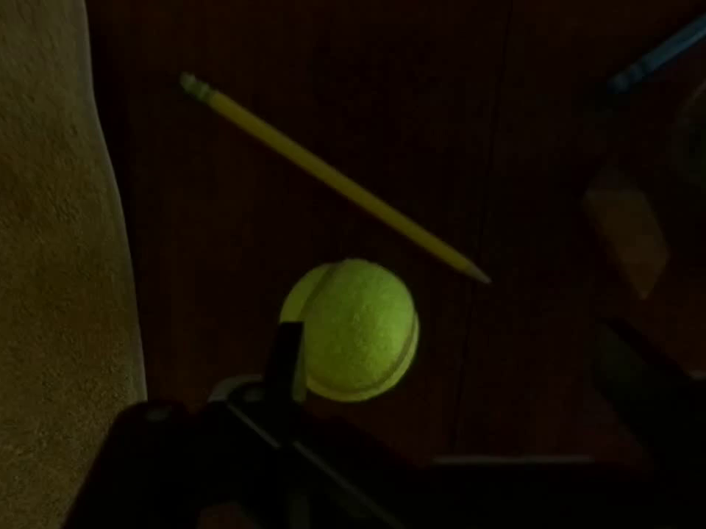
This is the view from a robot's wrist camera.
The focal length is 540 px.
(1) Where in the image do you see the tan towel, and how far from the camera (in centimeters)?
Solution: (x=3, y=294), 26.6 centimetres
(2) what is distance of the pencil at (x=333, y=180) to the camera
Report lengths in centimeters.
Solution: 25.5 centimetres
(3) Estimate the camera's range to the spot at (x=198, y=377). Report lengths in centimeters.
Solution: 30.0 centimetres
